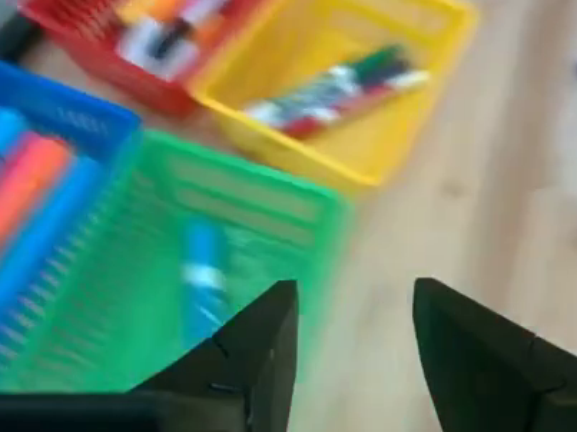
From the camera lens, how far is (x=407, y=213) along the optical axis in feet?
0.929

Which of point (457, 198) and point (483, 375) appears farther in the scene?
point (457, 198)

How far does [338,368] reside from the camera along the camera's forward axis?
24.4cm

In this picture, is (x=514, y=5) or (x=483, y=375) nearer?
(x=483, y=375)

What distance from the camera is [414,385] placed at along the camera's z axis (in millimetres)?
240

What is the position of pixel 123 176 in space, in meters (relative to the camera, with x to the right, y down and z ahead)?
(-0.079, -0.019, 0.228)

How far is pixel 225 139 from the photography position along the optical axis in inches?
11.89

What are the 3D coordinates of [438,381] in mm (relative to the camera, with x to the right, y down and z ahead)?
(30, 33, 89)

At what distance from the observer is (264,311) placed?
0.086 meters

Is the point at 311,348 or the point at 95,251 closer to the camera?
the point at 95,251

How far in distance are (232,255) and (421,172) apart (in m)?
0.132

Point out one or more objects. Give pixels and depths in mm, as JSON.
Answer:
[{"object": "blue-capped marker", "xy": [204, 282], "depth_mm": 243}]

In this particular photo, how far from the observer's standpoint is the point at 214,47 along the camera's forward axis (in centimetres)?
26.8

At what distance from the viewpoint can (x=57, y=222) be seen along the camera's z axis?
0.252 meters

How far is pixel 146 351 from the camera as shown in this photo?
0.246 metres

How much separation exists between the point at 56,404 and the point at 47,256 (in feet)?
0.779

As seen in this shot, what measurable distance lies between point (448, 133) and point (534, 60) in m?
0.104

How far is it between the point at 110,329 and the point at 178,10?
21.6cm
